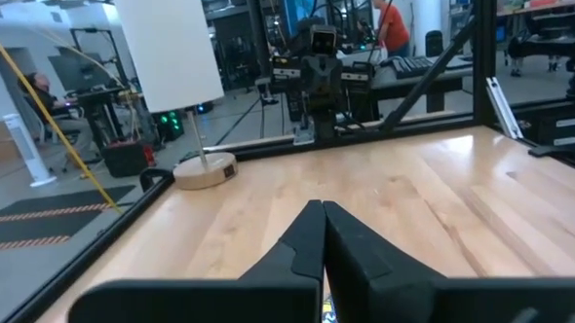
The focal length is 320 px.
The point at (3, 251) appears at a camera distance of 2.5 m.
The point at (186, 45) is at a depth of 0.6 m.
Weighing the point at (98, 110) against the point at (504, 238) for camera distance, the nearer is the point at (504, 238).
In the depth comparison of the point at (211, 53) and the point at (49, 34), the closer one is the point at (211, 53).
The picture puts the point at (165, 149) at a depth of 4.3 m.
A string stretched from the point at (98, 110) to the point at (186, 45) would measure 3.8 m.
